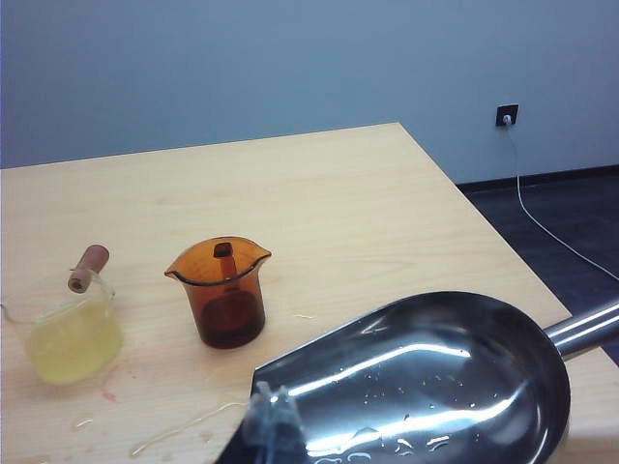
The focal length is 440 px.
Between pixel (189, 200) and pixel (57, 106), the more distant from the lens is pixel (57, 106).
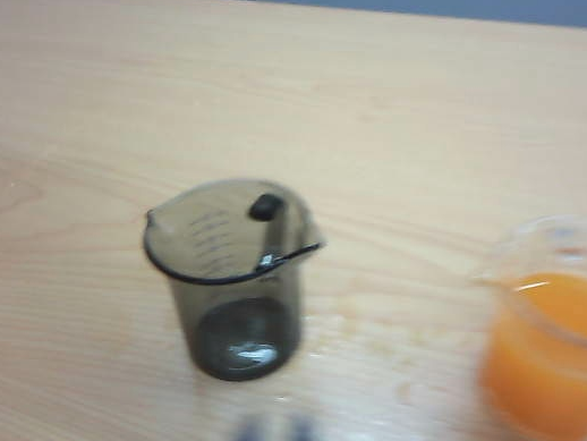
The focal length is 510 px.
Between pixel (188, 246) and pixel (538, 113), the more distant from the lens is pixel (538, 113).
